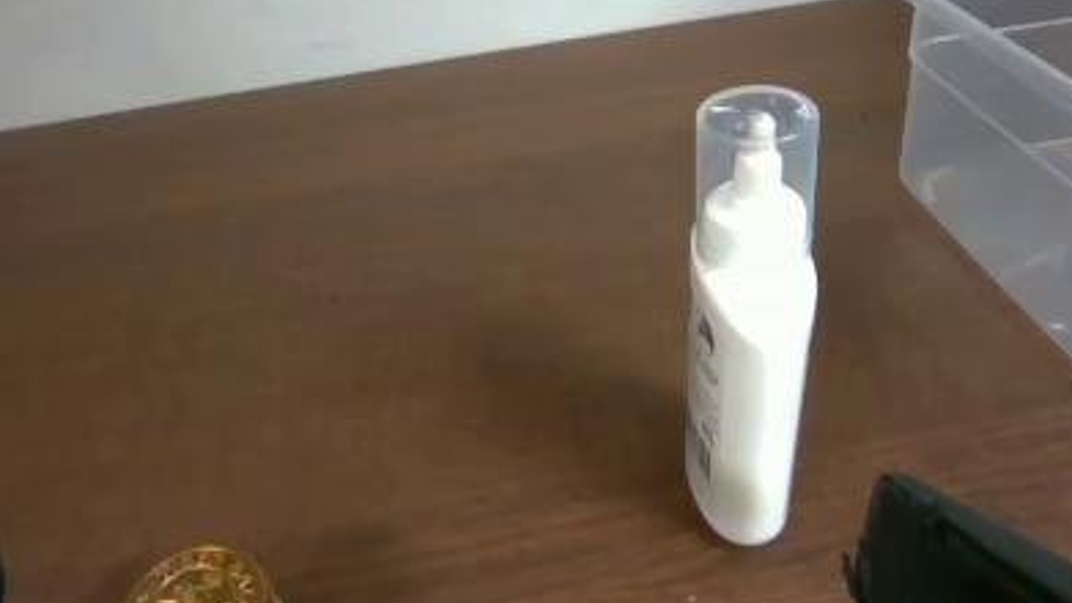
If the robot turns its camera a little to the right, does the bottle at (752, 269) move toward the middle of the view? Yes
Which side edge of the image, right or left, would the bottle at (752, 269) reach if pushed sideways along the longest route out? Left
